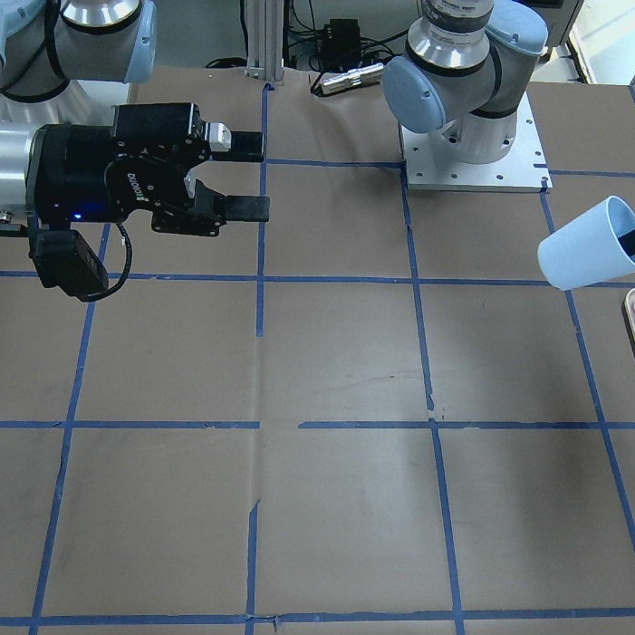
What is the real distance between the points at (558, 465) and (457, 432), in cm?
13.8
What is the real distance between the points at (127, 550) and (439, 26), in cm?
77.6
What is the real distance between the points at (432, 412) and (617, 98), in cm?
78.5
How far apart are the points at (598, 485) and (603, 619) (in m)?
0.163
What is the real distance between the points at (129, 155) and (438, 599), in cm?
60.5
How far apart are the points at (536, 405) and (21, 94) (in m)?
0.907
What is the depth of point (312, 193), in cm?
105.9
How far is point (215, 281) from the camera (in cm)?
96.1
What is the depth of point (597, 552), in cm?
79.2
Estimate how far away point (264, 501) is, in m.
0.801
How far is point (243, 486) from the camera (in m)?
0.809
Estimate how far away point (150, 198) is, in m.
0.513
